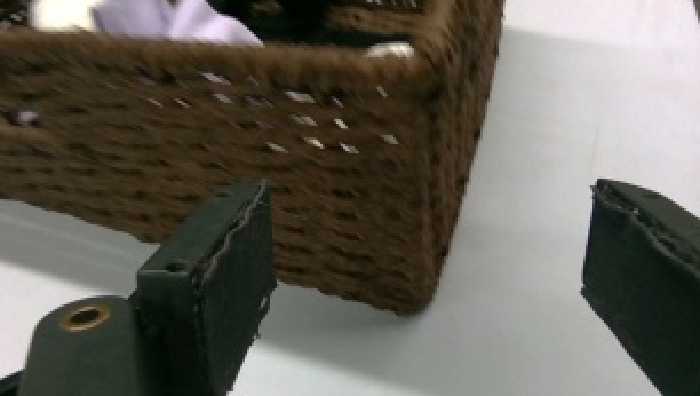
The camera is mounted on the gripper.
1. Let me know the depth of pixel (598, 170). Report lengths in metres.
0.250 m from the camera.
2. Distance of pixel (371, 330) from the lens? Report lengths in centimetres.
That's 20.2 cm.
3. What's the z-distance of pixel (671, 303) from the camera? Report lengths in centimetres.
That's 7.2 cm.
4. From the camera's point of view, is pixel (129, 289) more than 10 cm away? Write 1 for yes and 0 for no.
1
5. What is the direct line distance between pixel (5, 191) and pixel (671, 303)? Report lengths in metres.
Roughly 0.299 m in a straight line.
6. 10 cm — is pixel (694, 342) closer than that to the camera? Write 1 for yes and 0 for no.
1
